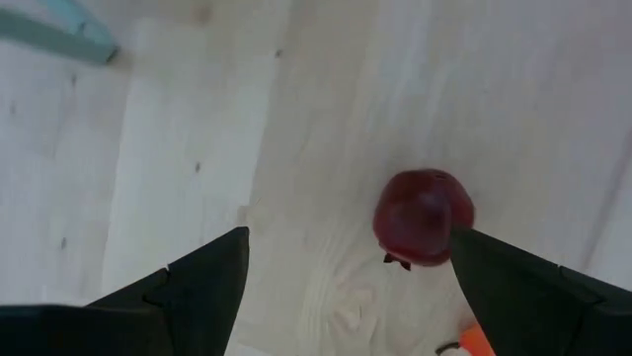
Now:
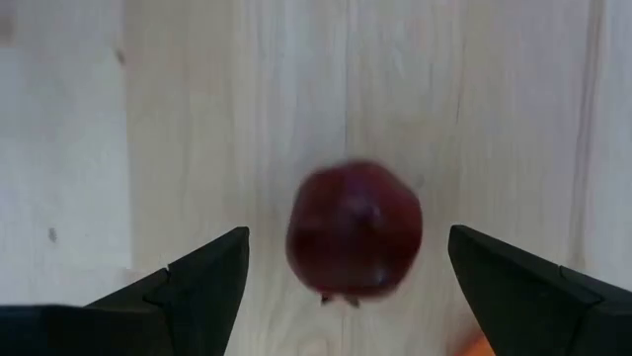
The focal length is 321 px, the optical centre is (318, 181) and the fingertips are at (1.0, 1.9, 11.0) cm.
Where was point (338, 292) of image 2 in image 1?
[399, 255]
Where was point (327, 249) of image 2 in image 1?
[406, 223]
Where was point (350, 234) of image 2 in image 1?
[424, 217]
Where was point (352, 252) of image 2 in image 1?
[422, 228]
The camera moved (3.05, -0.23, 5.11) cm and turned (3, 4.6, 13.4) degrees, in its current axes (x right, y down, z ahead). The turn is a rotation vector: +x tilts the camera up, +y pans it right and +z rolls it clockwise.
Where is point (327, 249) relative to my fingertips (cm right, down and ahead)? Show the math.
Match in image 1: (406, 223)
Lens distortion: small
Without the rotation = (406, 223) rotated by (-3, -4.6, -13.4) degrees = (389, 221)
Parallax in x = 389 - 327 = 62 px
Pixels from centre = 389 - 318 = 71 px
Depth = (focal length · move right - pixels from centre · move ahead) / parallax = (321 · 3.05 - 71 · 5.11) / 62 = (979.05 - 362.81) / 62 = 616.24 / 62 = 9.9 cm
Right of the camera = (x - centre x) · depth / focal length = (327 - 318) · 9.9 / 321 = 0.3 cm
Down from the camera = (y - centre y) · depth / focal length = (249 - 181) · 9.9 / 321 = 2.1 cm
Offset = (right, down, depth) - fingertips = (0.3, 2.1, 9.9) - (1.0, 1.9, 11.0) = (-0.7, 0.2, -1.1) cm
Would closing now pinch that exact spot? yes
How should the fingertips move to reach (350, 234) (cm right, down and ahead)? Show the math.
Match in image 1: (424, 217)
Lens distortion: small
Without the rotation = (424, 217) rotated by (-3, -4.6, -13.4) degrees = (404, 211)
Parallax in x = 404 - 350 = 54 px
Pixels from centre = 404 - 318 = 86 px
Depth = (focal length · move right - pixels from centre · move ahead) / parallax = (321 · 3.05 - 86 · 5.11) / 54 = (979.05 - 439.46) / 54 = 539.59 / 54 = 10.0 cm
Right of the camera = (x - centre x) · depth / focal length = (350 - 318) · 10.0 / 321 = 1.0 cm
Down from the camera = (y - centre y) · depth / focal length = (234 - 181) · 10.0 / 321 = 1.7 cm
Offset = (right, down, depth) - fingertips = (1.0, 1.7, 10.0) - (1.0, 1.9, 11.0) = (0.0, -0.2, -1.0) cm
Would closing now pinch that exact spot? yes
